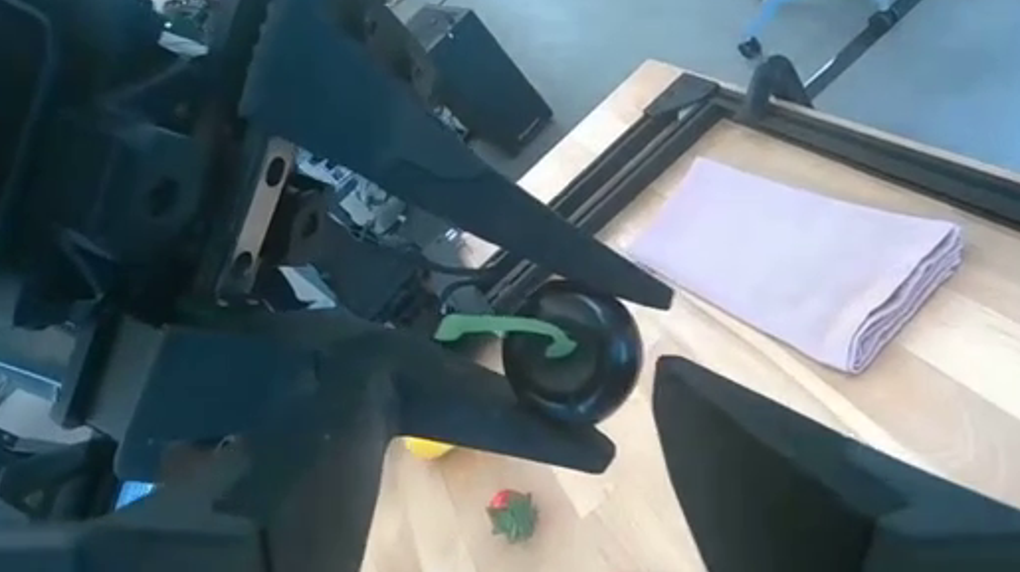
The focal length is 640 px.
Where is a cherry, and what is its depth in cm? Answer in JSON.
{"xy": [577, 355], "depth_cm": 11.9}
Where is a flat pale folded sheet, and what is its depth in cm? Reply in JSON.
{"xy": [813, 274], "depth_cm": 45.1}
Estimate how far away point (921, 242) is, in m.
0.403
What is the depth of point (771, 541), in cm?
7.3
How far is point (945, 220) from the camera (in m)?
0.423
